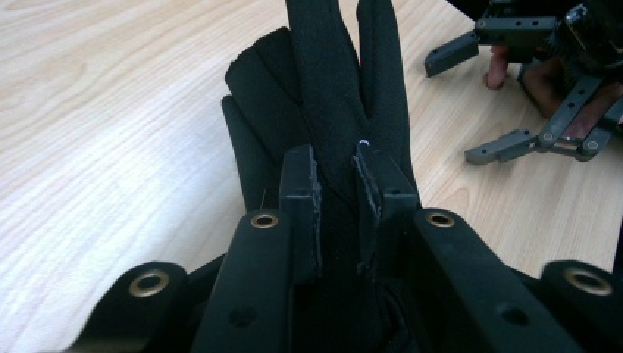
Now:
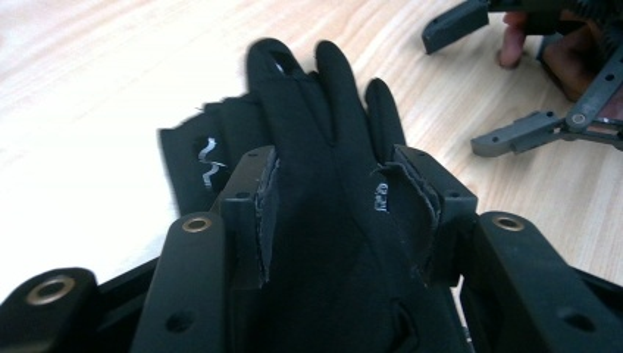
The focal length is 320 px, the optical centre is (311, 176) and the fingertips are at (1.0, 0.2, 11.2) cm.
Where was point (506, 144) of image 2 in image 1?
[492, 155]
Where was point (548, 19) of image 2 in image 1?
[526, 53]
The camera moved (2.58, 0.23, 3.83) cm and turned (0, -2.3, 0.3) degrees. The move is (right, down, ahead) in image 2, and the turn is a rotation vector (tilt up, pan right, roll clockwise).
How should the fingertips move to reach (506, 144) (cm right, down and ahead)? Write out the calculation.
Same point in image 1: (492, 155)
Lens distortion: small
With the camera's turn undone = (492, 155) rotated by (0, 2.3, -0.3) degrees = (509, 153)
Disparity in y = 153 - 144 = 9 px, too small to triangulate
Depth ≈ 17.1 cm
Right of the camera = (x - centre x) * depth / focal length = (506 - 311) * 17.1 / 320 = 10.4 cm
Down from the camera = (y - centre y) * depth / focal length = (144 - 176) * 17.1 / 320 = -1.7 cm
From the fingertips = (right, down, depth) - fingertips = (10.4, -1.7, 17.1) - (1.0, 0.2, 11.2) = (9.4, -1.9, 5.9) cm
If I closed now, would that point be between the fingertips? no
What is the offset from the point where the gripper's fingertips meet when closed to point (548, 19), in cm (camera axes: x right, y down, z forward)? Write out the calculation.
Same point in image 1: (526, 53)
Lens distortion: small
With the camera's turn undone = (526, 53) rotated by (0, 2.3, -0.3) degrees = (544, 48)
Disparity in y = 48 - 19 = 29 px
Pixels from centre = 48 - 176 = -128 px
Depth = (focal length * move down - pixels from centre * move ahead) / disparity = (320 * 0.23 - (-128) * 3.83) / 29 = (73.6 - (-490.24)) / 29 = 563.84 / 29 = 19.4 cm
Right of the camera ≈ 14.5 cm
Down from the camera ≈ -9.6 cm
From the fingertips = (right, down, depth) - fingertips = (14.5, -9.6, 19.4) - (1.0, 0.2, 11.2) = (13.5, -9.8, 8.2) cm
If I closed now, would that point be between the fingertips? no
